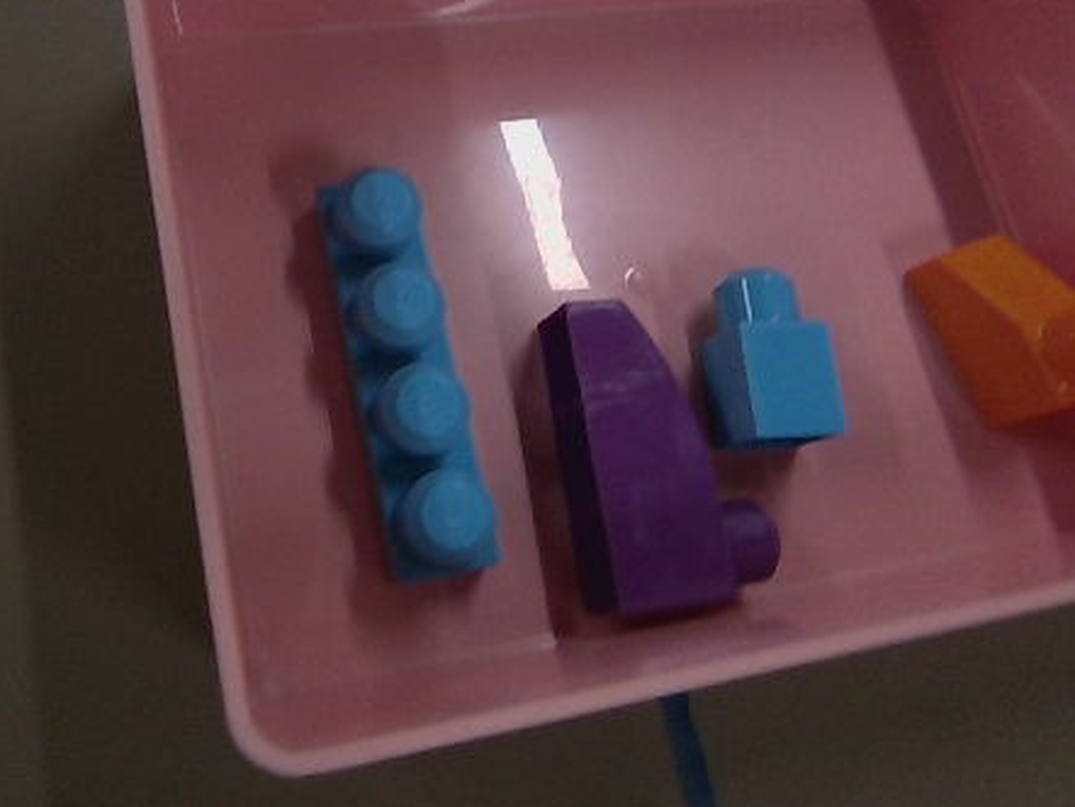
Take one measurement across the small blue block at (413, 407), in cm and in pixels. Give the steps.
Physical size ≈ 12.1 cm
Endpoints: (362, 174), (451, 575)
Size in the image = √((451 - 362)² + (575 - 174)²) = 411 px
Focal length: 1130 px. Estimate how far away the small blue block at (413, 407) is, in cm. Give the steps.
Distance = focal length · physical size / size in the image = 1130 · 12.1 / 411 = 33.3 cm
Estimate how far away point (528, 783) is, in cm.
33.4
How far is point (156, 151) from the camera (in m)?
0.27
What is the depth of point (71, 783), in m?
0.31
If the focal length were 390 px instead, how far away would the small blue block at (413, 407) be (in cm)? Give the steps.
Distance = focal length · physical size / size in the image = 390 · 12.1 / 411 = 11.5 cm
